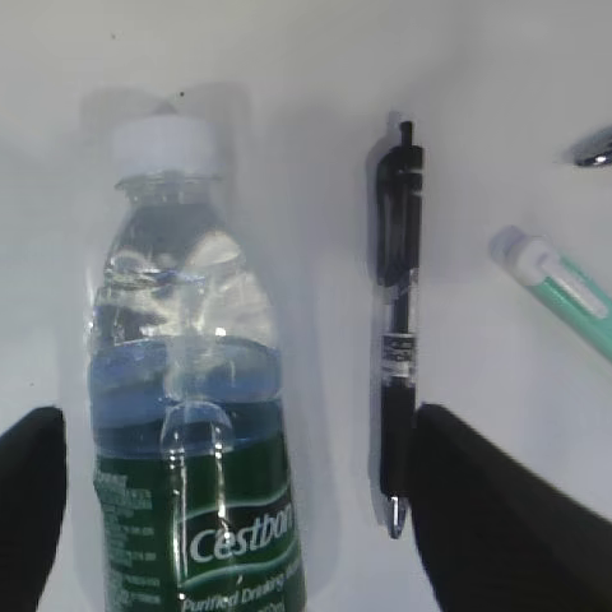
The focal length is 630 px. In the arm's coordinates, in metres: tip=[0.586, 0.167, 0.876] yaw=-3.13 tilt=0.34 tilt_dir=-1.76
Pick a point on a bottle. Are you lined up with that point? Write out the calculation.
Bottle: pixel (202, 529)
Where the gripper would land: (221, 395)
Error right in the image ≈ -0.005 m
Error up in the image ≈ -0.035 m
Image right, in the arm's axes = (cos(yaw), sin(yaw)) = (cos(-3.13), sin(-3.13)) = (-1.000, -0.012)
Image up, in the arm's axes = (-sin(yaw), cos(yaw)) = (0.012, -1.000)
Move = error right * image right + error up * image up = -0.005 * (-1.000, -0.012) + (-0.035) * (0.012, -1.000) = (0.005, 0.035) m
Goal = tip + move = (0.586, 0.167) + (0.005, 0.035) = (0.591, 0.202) m
Length of the move = sqrt(0.005^2 + 0.035^2) = 0.035 m
Lined up (within 0.02 m)? 0.035 >= 0.02, so no
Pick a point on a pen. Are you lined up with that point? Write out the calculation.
Pen: pixel (399, 181)
Where the gripper would land: (221, 395)
Error right in the image ≈ 0.065 m
Error up in the image ≈ 0.064 m
Image right, in the arm's axes = (cos(yaw), sin(yaw)) = (cos(-3.13), sin(-3.13)) = (-1.000, -0.012)
Image up, in the arm's axes = (-sin(yaw), cos(yaw)) = (0.012, -1.000)
Move = error right * image right + error up * image up = 0.065 * (-1.000, -0.012) + 0.064 * (0.012, -1.000) = (-0.064, -0.065) m
Goal = tip + move = (0.586, 0.167) + (-0.064, -0.065) = (0.522, 0.102) m
Length of the move = sqrt((-0.064)^2 + (-0.065)^2) = 0.091 m
Lined up (within 0.02 m)? 0.091 >= 0.02, so no
